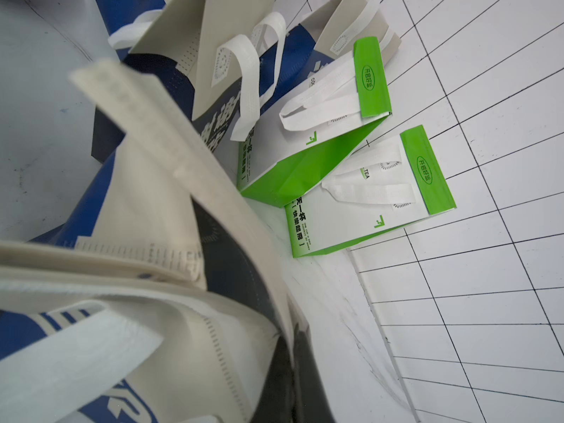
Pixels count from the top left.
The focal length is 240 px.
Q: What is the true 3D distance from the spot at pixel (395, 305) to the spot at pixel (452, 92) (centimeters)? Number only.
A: 43.2
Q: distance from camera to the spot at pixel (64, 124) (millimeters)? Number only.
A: 299
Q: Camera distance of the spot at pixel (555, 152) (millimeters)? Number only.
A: 329
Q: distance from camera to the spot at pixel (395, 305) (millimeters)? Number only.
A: 549
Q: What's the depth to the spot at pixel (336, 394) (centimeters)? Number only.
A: 42.3
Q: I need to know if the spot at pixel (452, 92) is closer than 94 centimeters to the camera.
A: yep
